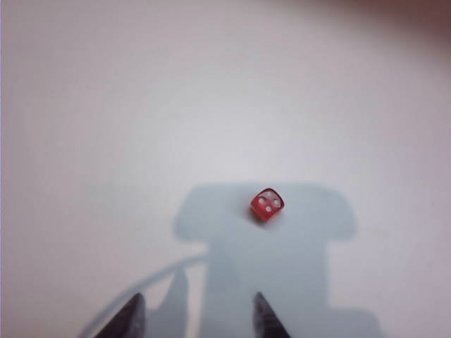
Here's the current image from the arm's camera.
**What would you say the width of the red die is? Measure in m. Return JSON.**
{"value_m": 0.014}

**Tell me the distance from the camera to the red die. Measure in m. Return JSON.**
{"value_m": 0.148}

